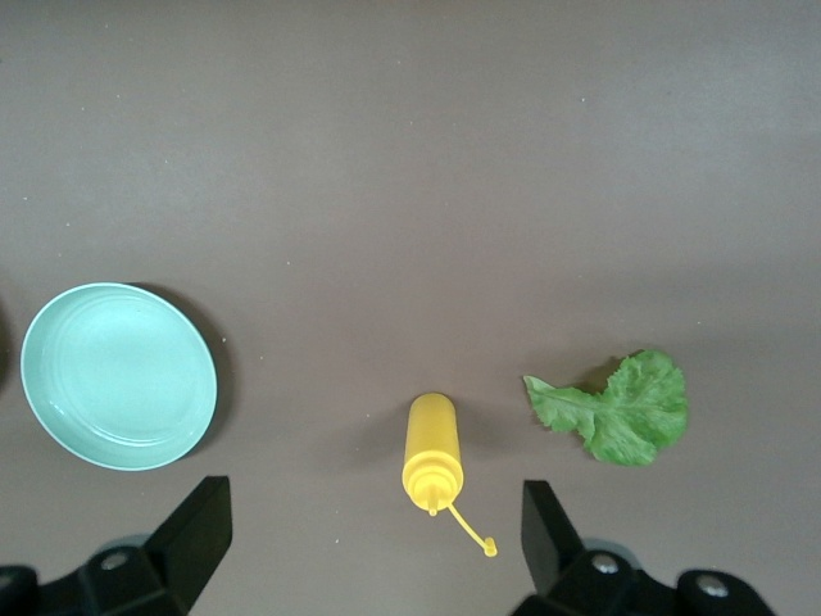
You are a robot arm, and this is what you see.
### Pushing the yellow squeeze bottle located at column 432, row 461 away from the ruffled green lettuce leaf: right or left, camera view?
Left

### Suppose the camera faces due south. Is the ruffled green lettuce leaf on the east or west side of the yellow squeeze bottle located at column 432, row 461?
West

